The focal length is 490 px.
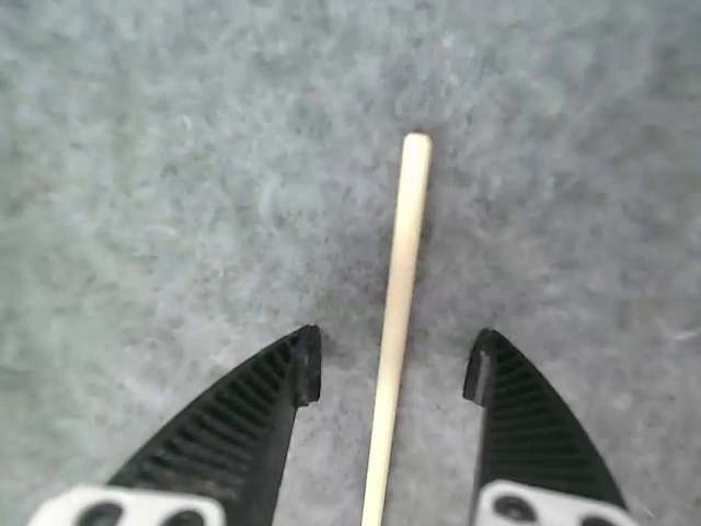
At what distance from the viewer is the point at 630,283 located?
0.386 feet

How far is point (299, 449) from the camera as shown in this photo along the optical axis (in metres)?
0.135

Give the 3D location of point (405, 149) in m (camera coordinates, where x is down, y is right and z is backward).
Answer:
(-0.024, 0.009, -0.102)

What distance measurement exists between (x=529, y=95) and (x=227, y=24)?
0.062 meters

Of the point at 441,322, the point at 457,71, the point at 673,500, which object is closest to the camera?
the point at 457,71

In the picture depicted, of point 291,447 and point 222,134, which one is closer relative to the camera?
point 222,134

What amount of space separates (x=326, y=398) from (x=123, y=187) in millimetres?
70

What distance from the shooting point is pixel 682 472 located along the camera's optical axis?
0.140 metres

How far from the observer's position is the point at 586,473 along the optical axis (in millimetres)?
82

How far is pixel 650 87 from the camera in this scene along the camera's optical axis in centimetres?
10.2

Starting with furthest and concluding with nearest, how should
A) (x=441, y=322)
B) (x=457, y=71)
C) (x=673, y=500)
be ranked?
(x=673, y=500)
(x=441, y=322)
(x=457, y=71)

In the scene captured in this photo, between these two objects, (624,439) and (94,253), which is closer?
(94,253)

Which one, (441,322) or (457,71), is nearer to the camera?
(457,71)

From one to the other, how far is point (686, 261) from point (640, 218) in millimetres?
17

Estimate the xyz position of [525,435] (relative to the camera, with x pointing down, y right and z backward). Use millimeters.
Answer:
(32, 30, -92)

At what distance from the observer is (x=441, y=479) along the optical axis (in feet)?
0.458

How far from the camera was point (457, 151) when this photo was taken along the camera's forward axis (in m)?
0.106

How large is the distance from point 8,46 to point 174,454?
86 millimetres

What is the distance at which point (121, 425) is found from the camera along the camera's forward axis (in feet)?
0.433

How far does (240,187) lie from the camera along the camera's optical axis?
4.26 inches

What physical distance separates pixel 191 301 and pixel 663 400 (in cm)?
12.4

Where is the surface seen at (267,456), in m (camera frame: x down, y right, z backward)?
(0.033, -0.016, -0.085)
